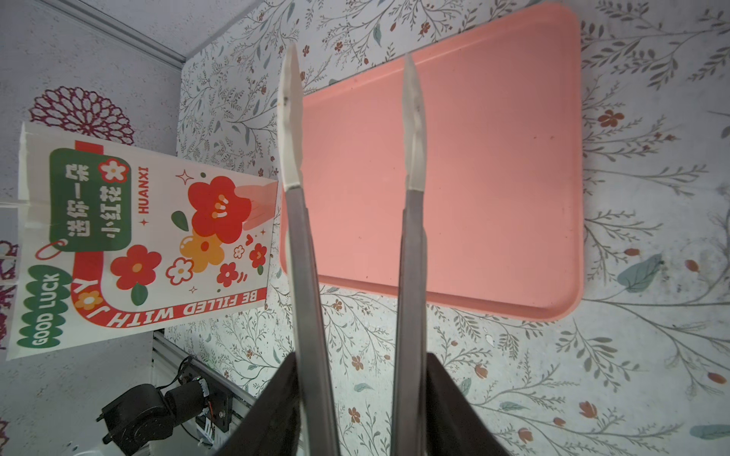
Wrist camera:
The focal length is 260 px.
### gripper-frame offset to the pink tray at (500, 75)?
right: 14.2 cm, then up: 9.6 cm, then forward: 22.8 cm

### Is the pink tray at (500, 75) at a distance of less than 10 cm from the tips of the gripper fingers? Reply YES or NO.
NO

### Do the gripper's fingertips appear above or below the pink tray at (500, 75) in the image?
below

